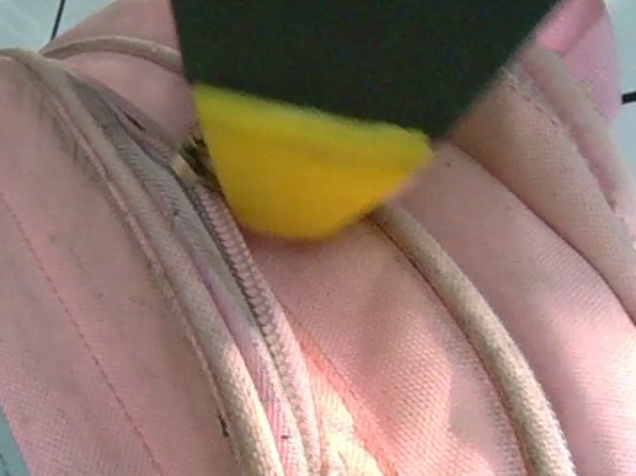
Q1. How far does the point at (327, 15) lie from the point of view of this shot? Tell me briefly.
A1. 8.9 cm or so.

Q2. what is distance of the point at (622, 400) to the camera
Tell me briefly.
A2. 11.2 cm or so.

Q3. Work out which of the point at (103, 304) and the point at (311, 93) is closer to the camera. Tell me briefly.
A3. The point at (311, 93) is closest.

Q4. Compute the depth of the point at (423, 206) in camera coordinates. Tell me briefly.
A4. Maybe 13.3 cm.

